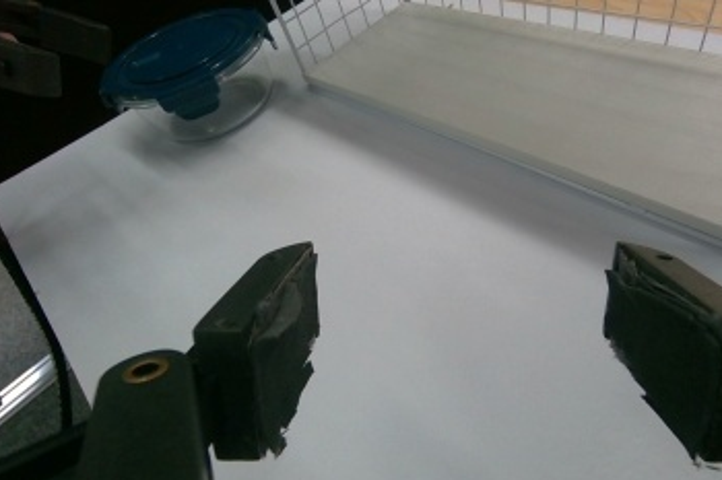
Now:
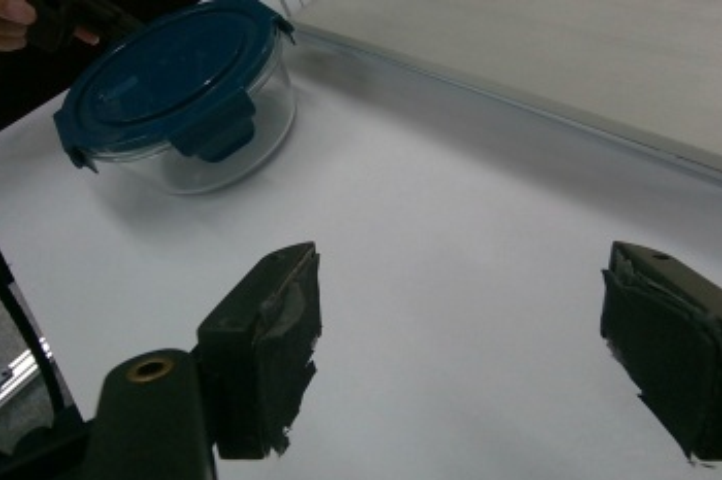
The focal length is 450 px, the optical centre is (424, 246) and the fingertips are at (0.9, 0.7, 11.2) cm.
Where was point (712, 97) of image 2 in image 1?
[675, 160]
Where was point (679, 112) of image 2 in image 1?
[647, 172]
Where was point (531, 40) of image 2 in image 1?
[518, 102]
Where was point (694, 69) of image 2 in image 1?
[660, 134]
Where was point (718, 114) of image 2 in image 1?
[680, 175]
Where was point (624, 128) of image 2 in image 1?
[598, 184]
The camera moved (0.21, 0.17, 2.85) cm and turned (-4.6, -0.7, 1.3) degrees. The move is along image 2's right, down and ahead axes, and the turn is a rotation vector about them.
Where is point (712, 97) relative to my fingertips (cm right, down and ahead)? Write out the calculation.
Same point in image 1: (675, 160)
Lens distortion: small
Without the rotation = (675, 160) rotated by (4.6, 0.7, -1.3) degrees = (685, 115)
Shift in x = 685 − 712 = -27 px
Pixels from centre = 685 − 424 = 261 px
Depth = (focal length × move right − pixels from centre × move ahead) ÷ shift = (450 × 0.21 − 261 × 2.85) ÷ (-27) = (94.5 − 743.85) ÷ (-27) = -649.35 ÷ (-27) = 24.1 cm
Right of the camera ≈ 15.6 cm
Down from the camera ≈ -8.1 cm
Offset = (right, down, depth) − fingertips = (15.6, -8.1, 24.1) − (0.9, 0.7, 11.2) = (14.7, -8.8, 12.9) cm
Would closing now pinch that exact spot? no
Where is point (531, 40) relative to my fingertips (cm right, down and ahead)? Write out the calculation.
Same point in image 1: (518, 102)
Lens distortion: small, but the shift is too small to rely on once the turn is undone
Estimated depth ≈ 29.7 cm
Right of the camera ≈ 7.1 cm
Down from the camera ≈ -13.8 cm
Offset = (right, down, depth) − fingertips = (7.1, -13.8, 29.7) − (0.9, 0.7, 11.2) = (6.2, -14.5, 18.5) cm
Would closing now pinch that exact spot? no
